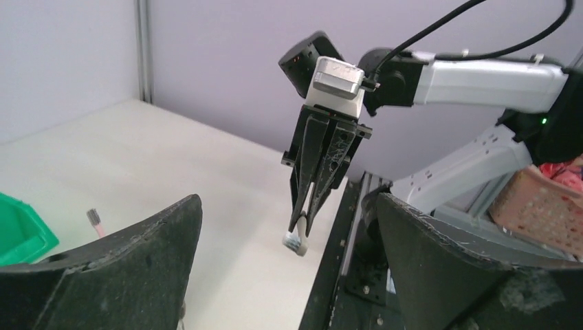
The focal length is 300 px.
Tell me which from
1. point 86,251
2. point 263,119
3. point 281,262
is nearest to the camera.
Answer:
point 86,251

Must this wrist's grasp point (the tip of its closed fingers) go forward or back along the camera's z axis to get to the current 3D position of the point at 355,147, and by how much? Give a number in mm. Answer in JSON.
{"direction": "forward", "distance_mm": 189}

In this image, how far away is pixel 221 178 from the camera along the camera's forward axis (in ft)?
2.24

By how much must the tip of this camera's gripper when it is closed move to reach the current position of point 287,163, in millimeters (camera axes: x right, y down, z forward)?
(-5, -21, 216)

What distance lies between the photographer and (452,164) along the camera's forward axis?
453 mm

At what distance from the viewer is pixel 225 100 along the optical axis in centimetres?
87.2

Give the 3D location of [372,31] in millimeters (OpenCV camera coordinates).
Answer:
(184, -311, 681)

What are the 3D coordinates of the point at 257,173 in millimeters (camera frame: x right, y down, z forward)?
(-88, 18, 730)

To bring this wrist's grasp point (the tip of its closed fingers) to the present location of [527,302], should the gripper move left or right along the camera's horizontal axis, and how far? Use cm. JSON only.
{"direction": "right", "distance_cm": 4.6}

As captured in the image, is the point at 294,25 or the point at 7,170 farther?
the point at 294,25

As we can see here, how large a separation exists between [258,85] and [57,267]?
802 mm

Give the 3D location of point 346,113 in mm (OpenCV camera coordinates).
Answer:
(54, -53, 295)

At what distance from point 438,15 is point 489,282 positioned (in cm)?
71.5

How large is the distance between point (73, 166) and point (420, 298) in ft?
2.34

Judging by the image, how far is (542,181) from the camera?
650mm

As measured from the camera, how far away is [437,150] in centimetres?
76.0

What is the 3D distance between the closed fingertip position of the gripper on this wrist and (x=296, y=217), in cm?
16.0

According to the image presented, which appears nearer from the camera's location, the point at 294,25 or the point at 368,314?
the point at 368,314

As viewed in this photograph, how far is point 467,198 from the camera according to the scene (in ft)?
2.51

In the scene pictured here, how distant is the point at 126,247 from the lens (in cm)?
8.3

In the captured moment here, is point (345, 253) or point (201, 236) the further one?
point (345, 253)

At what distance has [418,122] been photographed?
74.1 centimetres

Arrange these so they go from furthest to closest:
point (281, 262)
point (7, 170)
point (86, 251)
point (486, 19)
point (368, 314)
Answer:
1. point (486, 19)
2. point (7, 170)
3. point (281, 262)
4. point (368, 314)
5. point (86, 251)

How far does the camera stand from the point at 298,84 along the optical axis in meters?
0.37

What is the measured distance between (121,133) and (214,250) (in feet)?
1.44

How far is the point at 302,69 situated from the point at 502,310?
32.6 centimetres

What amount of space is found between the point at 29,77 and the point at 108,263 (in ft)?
2.56
